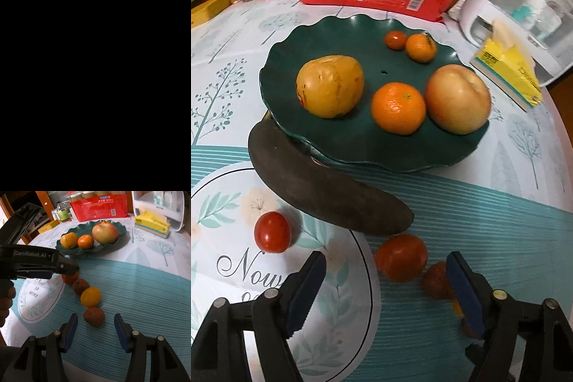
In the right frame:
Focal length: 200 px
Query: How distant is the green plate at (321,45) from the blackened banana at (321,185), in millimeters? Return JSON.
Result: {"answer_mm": 182}
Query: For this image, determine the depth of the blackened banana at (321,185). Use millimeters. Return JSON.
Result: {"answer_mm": 115}
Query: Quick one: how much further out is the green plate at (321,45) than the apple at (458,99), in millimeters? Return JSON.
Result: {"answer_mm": 40}
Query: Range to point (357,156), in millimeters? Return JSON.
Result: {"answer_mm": 137}
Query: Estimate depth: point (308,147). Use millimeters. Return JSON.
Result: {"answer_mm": 132}
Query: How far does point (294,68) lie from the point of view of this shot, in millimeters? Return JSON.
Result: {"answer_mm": 152}
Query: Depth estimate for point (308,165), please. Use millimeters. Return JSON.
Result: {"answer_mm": 116}
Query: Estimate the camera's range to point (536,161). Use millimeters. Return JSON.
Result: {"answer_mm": 235}
